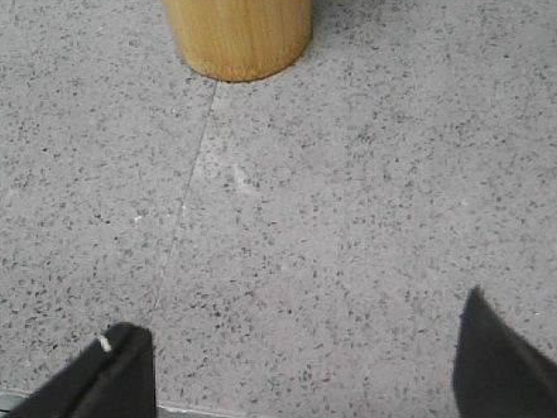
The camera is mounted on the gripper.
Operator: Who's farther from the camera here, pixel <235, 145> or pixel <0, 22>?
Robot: Pixel <0, 22>
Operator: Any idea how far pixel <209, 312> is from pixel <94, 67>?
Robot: 17 centimeters
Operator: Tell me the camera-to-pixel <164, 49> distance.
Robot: 36 centimeters
